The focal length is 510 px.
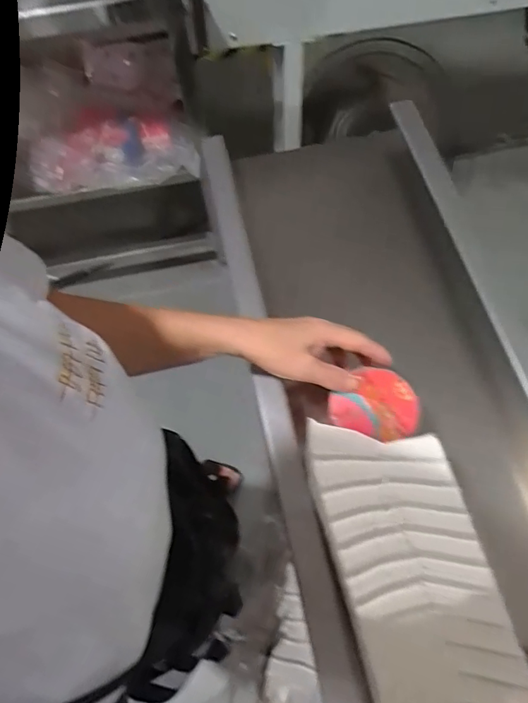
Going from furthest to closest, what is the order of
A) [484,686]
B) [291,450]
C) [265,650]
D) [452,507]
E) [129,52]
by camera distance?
[129,52]
[265,650]
[291,450]
[452,507]
[484,686]

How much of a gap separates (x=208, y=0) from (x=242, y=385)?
0.791m

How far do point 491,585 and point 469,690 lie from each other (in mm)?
73

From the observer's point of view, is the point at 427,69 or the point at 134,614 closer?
the point at 134,614

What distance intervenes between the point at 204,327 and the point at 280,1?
87.8 centimetres

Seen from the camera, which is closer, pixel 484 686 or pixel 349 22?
pixel 484 686

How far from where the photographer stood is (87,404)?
11.61 inches

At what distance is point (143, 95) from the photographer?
1.388 m

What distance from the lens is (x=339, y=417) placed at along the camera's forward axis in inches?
18.95

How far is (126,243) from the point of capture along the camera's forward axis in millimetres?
1737

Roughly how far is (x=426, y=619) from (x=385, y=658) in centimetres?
4.1

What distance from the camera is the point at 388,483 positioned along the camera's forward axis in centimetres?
42.7

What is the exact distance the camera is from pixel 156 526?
33.4 cm

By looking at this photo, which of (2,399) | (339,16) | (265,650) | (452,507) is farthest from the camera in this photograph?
(339,16)

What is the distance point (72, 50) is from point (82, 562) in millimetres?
1619

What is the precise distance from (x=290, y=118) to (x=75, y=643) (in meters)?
1.338

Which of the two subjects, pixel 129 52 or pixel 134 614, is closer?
pixel 134 614

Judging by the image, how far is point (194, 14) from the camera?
1.037m

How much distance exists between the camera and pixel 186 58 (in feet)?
3.664

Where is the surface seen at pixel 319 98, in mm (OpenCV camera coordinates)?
(174, -798, 1597)

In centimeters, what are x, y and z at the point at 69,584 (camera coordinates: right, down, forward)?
(-9.7, 11.7, 25.4)

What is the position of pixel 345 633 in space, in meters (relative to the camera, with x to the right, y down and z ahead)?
(0.072, 0.252, 0.452)

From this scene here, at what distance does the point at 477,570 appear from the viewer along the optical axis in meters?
0.396
